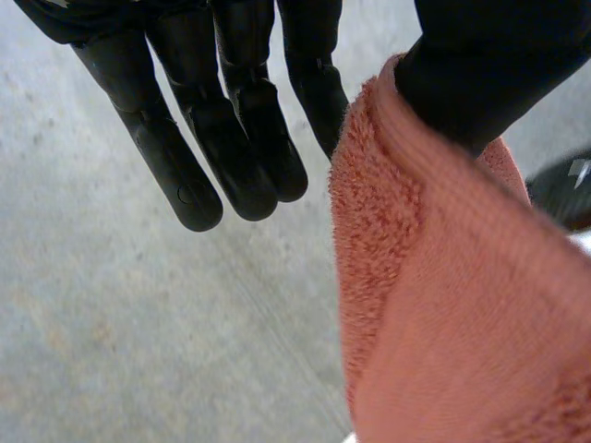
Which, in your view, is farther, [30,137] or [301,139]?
[301,139]

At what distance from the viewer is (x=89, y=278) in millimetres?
617

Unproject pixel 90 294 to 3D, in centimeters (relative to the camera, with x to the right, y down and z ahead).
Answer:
(-35.0, 11.9, 61.0)

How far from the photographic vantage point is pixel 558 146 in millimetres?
1088

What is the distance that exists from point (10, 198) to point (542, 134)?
1.335 m

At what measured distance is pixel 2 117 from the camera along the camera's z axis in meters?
0.647

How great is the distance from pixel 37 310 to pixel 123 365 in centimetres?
16.3

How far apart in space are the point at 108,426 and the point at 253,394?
233mm

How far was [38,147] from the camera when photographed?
25.64 inches

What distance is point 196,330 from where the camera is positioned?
0.644 metres

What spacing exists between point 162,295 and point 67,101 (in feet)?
1.374

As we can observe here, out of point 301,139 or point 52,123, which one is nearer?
point 52,123

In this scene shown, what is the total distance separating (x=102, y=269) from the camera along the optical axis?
0.626 m

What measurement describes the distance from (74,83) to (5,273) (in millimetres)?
378

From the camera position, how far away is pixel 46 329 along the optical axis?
577 millimetres

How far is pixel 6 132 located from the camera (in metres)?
0.642

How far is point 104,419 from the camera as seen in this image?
1.859 ft

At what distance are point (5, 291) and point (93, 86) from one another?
0.410 meters

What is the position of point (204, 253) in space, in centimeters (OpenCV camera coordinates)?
(-17.4, 5.4, 68.8)

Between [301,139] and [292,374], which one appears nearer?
[292,374]

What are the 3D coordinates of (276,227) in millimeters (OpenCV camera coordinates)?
(-41, 6, 747)
